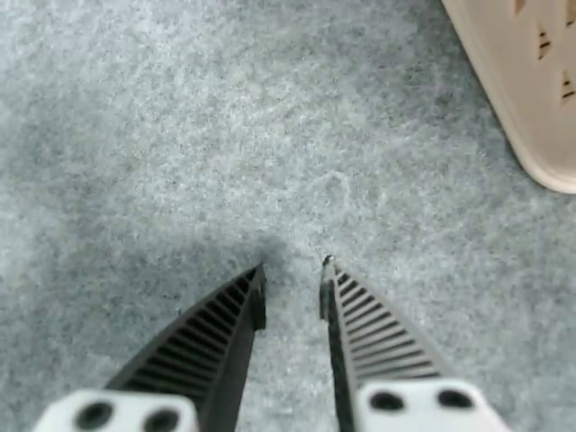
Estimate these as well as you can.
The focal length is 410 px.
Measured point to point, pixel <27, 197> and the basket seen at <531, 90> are 0.193 metres apart.
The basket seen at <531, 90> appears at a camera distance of 0.134 metres.
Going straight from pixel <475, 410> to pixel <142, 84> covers 0.161 metres.
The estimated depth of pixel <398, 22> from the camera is 0.157 metres.
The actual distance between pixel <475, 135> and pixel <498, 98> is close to 0.016 metres.
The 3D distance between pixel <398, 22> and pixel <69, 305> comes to 0.168 metres.
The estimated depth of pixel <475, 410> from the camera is 0.070 metres.
